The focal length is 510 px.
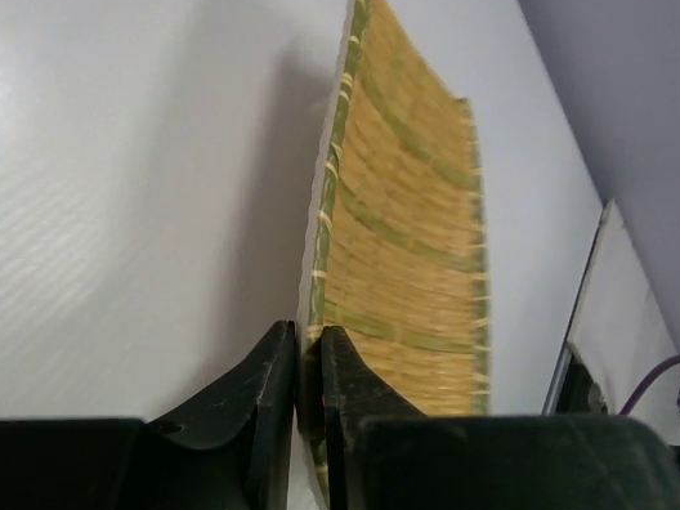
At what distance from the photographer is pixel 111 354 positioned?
0.506ft

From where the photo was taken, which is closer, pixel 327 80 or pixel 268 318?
pixel 268 318

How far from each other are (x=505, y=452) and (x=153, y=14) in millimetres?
193

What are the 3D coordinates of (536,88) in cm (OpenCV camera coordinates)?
(15.9, -13.5, 41.7)

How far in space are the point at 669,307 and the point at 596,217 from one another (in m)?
0.187

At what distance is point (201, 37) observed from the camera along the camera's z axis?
0.192 meters

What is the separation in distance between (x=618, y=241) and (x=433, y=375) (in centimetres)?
38.6

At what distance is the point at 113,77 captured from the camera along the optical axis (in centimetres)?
16.6

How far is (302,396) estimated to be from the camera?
4.82 inches

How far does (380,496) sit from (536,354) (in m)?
0.363

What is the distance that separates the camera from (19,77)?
0.481 ft

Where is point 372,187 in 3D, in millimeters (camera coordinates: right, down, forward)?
(12, -26, 194)

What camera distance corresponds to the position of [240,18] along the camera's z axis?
0.678 feet

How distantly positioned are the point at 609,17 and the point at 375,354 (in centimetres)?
37.5

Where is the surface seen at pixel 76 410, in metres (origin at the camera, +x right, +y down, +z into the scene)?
(-0.078, 0.046, 0.145)

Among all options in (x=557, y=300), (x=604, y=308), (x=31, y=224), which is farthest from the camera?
(x=604, y=308)

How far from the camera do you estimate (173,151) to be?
178 millimetres

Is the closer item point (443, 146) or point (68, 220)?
point (68, 220)

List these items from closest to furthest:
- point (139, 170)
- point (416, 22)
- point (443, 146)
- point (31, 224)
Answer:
1. point (31, 224)
2. point (139, 170)
3. point (443, 146)
4. point (416, 22)

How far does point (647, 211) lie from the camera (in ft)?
1.677

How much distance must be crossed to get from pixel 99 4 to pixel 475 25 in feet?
0.871

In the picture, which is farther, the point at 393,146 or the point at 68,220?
the point at 393,146

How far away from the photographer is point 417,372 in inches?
8.25
